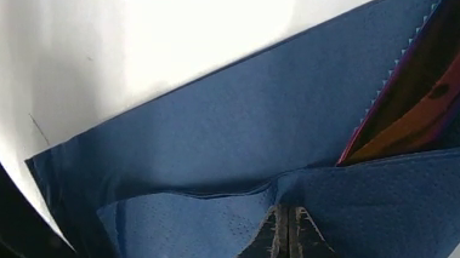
Q: Looking at the picture, are the fingertips to the right or to the left of the napkin near 253,118?
A: right
Q: Assess: does a 45mm forward motion of the gripper take the fingertips past the napkin near 253,118? Yes or no?
A: yes
